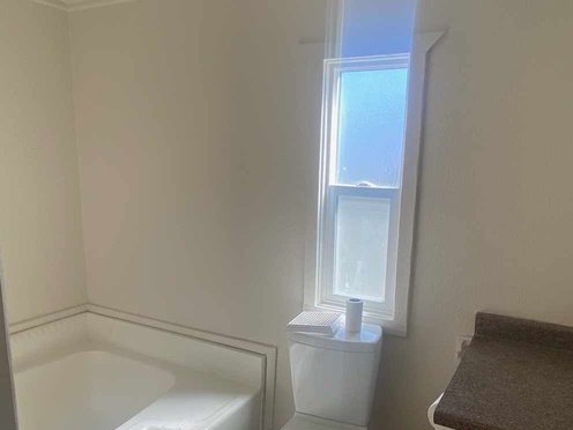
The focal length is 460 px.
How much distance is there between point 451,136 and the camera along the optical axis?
1670mm

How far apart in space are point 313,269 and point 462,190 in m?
0.71

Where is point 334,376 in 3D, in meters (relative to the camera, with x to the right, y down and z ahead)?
(0.19, 0.63, 1.72)

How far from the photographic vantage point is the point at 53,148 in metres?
2.58

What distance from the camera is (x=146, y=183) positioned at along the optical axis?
2442mm

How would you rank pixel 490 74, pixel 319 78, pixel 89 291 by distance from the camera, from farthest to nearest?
pixel 89 291
pixel 319 78
pixel 490 74

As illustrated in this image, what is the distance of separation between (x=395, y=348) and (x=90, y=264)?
6.05 feet

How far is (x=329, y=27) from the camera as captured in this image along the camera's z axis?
74.5 inches

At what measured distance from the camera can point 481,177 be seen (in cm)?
163

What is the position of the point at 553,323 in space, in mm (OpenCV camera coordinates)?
(944, 385, 1529)

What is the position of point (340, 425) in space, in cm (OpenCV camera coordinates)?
(22, 84, 174)

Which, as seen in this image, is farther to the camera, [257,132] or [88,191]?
[88,191]

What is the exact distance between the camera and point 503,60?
158 centimetres

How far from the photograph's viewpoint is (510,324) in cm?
158

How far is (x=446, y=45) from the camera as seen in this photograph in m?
1.67

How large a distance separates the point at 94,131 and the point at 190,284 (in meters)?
1.00

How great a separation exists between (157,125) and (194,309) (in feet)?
3.06

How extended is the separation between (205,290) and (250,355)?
0.40m

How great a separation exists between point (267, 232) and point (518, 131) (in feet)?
3.58

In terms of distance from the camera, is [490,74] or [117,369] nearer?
[490,74]

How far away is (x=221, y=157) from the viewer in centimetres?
218

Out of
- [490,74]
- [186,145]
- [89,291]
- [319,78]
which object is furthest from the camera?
[89,291]

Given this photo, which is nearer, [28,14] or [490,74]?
[490,74]
